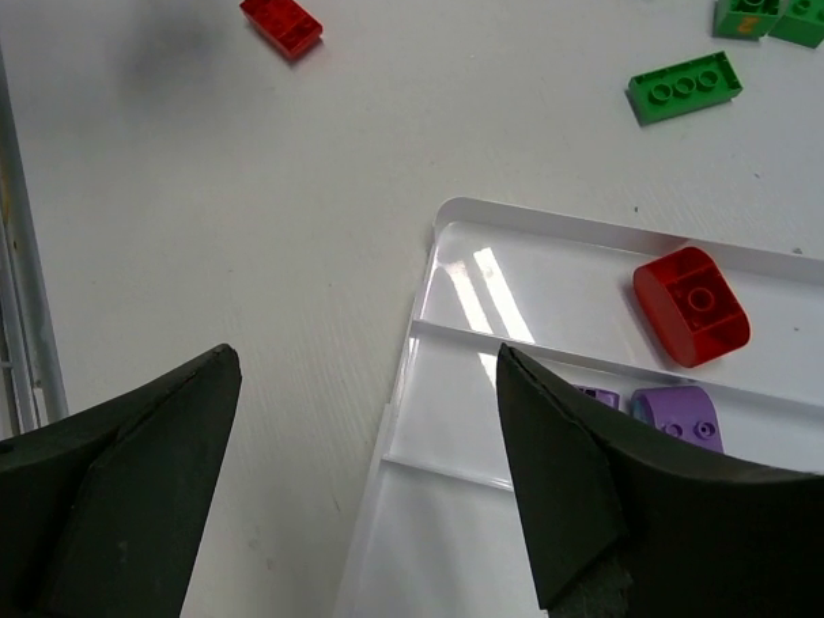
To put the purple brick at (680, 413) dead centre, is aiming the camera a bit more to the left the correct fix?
No
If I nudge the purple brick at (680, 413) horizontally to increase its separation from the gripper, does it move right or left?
Right
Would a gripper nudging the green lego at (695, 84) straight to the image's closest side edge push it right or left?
Right
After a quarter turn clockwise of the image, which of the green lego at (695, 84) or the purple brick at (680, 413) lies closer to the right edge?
The green lego
